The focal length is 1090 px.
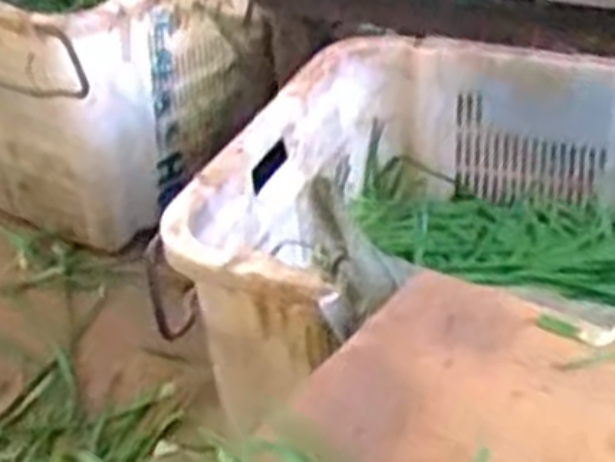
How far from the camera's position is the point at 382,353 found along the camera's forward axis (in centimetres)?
67.4

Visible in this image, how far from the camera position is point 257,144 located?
3.355 feet

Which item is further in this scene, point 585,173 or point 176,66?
point 176,66

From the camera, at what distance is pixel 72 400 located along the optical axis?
3.946 ft

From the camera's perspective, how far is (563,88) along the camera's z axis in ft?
3.601

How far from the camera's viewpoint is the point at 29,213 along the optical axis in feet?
4.666

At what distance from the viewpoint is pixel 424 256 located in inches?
42.98

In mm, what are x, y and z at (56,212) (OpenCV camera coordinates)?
(-317, -25, 1422)

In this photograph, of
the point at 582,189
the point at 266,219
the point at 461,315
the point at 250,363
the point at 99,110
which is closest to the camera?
the point at 461,315

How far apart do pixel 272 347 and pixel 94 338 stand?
0.450 meters

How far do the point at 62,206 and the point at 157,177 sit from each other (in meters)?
0.126

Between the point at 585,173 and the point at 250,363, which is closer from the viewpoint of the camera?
the point at 250,363

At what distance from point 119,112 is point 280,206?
13.06 inches

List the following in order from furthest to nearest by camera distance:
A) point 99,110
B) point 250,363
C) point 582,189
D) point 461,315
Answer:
point 99,110, point 582,189, point 250,363, point 461,315

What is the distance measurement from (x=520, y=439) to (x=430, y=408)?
0.186 feet

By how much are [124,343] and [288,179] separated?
302 mm

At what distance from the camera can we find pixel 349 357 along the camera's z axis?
2.212ft

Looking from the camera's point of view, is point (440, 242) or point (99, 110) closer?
point (440, 242)

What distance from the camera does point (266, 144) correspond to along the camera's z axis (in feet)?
3.398

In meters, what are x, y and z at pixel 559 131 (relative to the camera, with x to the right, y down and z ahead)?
(0.264, -0.104, 1.126)

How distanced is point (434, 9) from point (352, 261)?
0.474 m

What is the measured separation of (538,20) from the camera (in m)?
1.119

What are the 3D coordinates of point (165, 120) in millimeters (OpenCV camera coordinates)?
(-174, -137, 1367)
